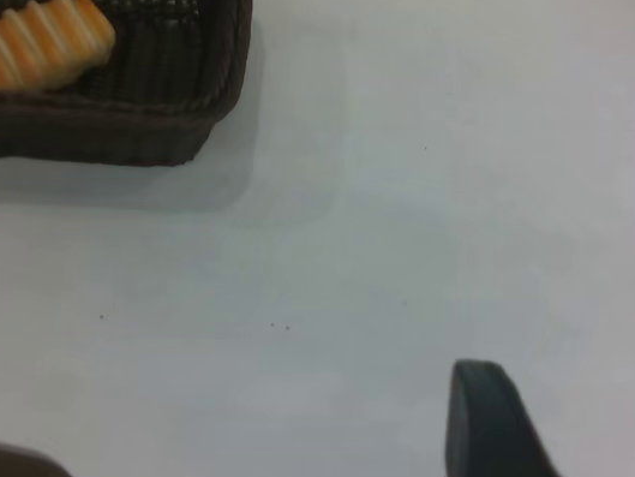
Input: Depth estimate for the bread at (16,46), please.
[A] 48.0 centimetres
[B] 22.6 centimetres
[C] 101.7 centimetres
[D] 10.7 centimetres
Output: A
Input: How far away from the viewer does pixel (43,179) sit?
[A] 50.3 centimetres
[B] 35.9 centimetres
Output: A
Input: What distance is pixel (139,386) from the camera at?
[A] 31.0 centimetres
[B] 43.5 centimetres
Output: B
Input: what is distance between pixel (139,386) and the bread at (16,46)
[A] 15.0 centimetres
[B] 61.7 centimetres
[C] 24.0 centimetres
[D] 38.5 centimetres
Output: C
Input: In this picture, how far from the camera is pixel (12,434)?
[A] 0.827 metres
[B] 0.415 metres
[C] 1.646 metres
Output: B
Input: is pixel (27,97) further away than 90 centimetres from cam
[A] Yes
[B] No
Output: B
